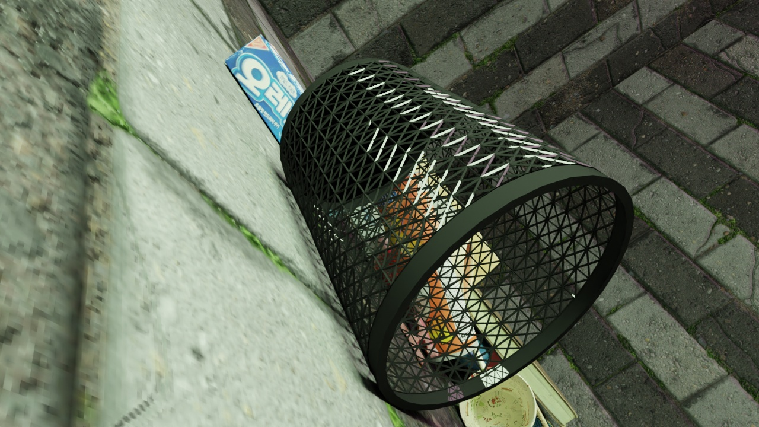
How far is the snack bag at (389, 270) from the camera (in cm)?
70.2
